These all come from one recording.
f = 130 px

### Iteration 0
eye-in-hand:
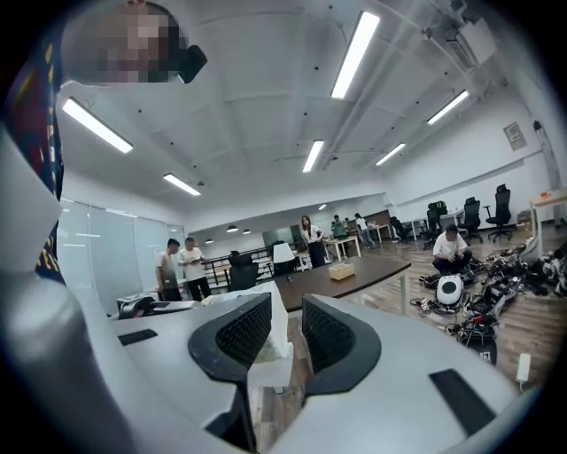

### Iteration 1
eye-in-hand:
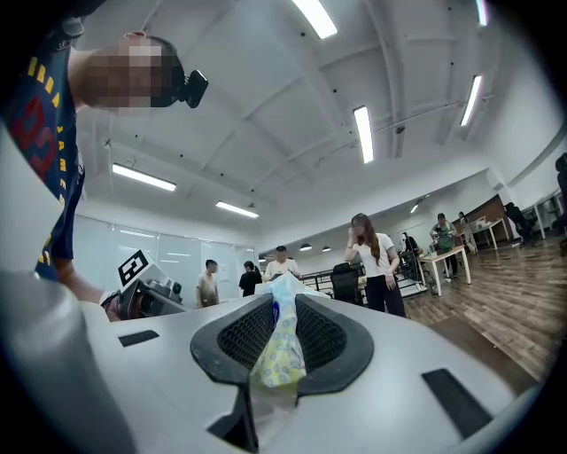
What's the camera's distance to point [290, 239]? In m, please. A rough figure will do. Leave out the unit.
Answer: 4.2
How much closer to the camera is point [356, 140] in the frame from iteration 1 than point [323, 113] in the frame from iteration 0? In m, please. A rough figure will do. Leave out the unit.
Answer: 0.4
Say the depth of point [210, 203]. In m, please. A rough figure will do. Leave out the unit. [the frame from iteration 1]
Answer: 3.8
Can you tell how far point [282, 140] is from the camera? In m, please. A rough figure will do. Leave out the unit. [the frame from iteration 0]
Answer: 3.1
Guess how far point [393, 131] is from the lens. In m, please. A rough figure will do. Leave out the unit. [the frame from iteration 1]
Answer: 2.0
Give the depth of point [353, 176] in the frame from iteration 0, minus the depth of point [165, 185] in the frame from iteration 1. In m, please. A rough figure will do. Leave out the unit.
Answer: 2.9
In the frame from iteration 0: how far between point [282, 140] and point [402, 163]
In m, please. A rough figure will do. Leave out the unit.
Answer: 4.3
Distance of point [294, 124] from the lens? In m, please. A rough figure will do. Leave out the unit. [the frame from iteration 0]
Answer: 2.6
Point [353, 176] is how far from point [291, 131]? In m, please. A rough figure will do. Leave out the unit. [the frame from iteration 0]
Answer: 3.2
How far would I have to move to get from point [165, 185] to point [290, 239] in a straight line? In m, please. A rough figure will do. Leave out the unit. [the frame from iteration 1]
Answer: 3.5
